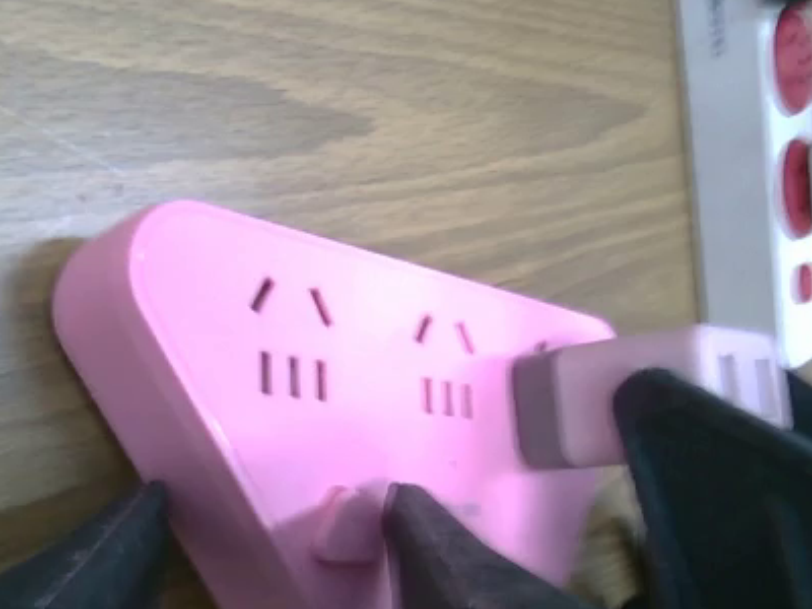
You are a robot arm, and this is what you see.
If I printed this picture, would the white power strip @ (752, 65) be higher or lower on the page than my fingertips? higher
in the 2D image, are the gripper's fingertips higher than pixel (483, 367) no
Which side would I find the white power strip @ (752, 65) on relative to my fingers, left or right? right
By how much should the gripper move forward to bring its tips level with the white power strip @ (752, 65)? roughly 182mm
